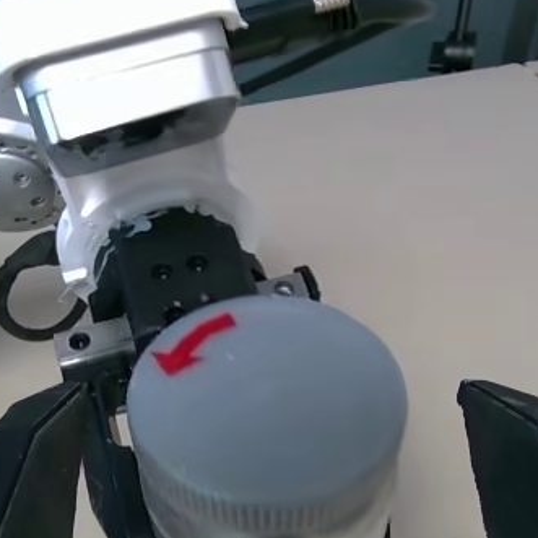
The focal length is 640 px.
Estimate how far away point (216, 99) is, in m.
0.160
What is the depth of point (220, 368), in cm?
13.0
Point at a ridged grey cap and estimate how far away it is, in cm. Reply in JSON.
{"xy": [270, 407], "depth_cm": 12.2}
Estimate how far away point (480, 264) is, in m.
0.488
